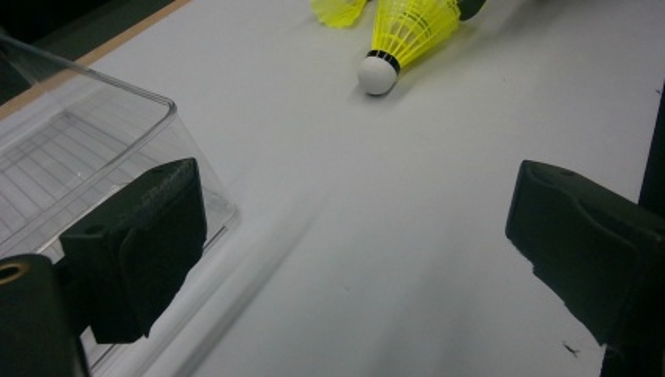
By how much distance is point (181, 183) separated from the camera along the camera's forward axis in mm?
82

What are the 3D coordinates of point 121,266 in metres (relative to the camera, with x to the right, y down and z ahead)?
(-0.039, 0.014, 0.062)

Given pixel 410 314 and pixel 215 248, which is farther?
pixel 215 248

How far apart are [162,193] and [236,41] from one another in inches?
12.80

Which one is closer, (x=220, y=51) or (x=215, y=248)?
(x=215, y=248)

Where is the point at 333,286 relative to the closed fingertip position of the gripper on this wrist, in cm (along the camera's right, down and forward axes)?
(-1.0, 4.5, 5.1)

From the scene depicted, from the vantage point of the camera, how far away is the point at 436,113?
0.225 metres

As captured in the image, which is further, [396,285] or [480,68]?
[480,68]

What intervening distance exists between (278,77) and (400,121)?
0.124 m

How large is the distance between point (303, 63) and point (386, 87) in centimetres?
9.6

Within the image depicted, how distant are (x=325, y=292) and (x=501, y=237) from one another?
0.287 feet

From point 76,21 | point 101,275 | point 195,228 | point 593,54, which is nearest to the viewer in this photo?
point 101,275

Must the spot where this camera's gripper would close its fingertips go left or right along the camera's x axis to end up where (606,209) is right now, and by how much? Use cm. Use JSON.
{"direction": "right", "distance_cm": 4.2}

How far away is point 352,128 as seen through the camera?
0.232 metres

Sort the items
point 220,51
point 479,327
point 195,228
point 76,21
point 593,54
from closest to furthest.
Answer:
point 195,228, point 479,327, point 593,54, point 220,51, point 76,21

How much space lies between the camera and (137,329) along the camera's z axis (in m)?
0.066

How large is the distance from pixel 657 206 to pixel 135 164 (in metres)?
0.230

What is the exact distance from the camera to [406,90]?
247 mm

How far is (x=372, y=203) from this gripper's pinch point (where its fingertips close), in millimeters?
78

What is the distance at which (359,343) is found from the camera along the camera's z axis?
0.472 feet

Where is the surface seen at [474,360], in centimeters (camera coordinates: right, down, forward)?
(5.5, 6.7, 13.2)

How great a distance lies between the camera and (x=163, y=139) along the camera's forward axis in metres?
0.139

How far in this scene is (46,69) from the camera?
245mm

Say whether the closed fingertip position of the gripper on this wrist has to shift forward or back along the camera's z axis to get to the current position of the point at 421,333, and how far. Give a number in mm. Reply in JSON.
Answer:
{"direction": "forward", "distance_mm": 30}

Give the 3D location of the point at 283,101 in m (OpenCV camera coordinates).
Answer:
(-0.039, -0.069, 0.269)

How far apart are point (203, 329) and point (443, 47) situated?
0.260 metres

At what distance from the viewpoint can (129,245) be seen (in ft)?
0.207
